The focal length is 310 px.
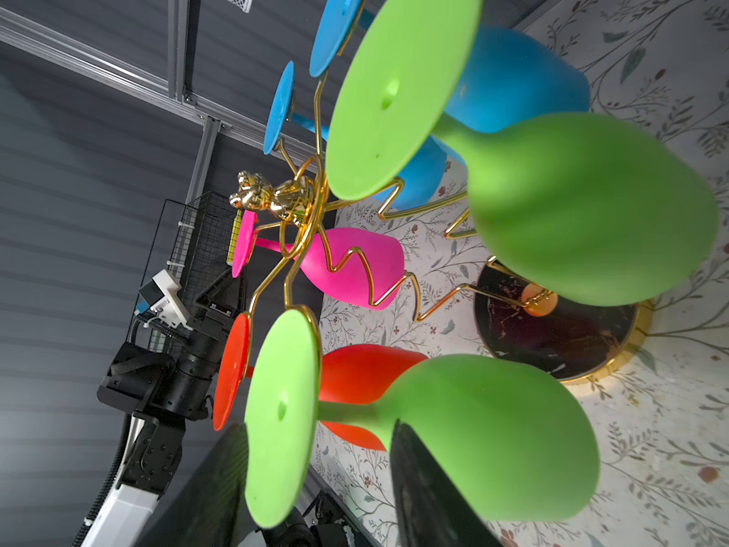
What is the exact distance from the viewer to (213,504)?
64 millimetres

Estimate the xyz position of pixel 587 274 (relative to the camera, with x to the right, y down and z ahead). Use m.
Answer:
(0.096, 0.000, 0.149)

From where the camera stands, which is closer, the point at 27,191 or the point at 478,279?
the point at 478,279

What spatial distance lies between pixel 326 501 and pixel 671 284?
2.041 feet

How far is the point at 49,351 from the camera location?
20.95 inches

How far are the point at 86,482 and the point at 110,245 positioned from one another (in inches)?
18.06

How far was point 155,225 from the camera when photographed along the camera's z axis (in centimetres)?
65.4

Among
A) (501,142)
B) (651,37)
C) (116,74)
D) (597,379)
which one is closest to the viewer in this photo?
(501,142)

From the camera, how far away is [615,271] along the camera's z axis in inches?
5.83

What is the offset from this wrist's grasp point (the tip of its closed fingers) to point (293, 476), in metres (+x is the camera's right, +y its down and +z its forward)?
(-0.011, 0.012, 0.003)

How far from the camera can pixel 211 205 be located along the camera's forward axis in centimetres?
71.5

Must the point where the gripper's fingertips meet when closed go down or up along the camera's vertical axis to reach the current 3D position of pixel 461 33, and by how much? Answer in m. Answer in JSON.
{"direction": "up", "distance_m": 0.102}

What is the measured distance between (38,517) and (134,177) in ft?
2.18

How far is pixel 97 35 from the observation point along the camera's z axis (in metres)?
0.55

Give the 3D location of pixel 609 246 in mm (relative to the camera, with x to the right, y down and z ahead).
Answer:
(98, -10, 140)

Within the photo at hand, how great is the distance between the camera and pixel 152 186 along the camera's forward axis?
657 millimetres

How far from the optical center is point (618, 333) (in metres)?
0.29

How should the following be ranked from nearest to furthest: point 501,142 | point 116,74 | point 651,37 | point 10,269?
point 501,142 → point 651,37 → point 10,269 → point 116,74

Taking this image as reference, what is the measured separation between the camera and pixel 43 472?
51.6cm

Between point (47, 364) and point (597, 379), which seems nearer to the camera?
point (597, 379)

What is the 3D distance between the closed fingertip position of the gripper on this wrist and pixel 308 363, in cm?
2.8

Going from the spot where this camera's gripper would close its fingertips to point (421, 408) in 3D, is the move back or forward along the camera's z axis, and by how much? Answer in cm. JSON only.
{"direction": "forward", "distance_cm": 5.1}

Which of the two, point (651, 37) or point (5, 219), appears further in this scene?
point (5, 219)

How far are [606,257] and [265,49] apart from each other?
64.5 centimetres

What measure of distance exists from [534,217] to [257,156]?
81.1 cm

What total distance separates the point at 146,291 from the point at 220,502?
42.4 cm

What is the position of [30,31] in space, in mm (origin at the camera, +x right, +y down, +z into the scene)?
(-688, -467, 530)
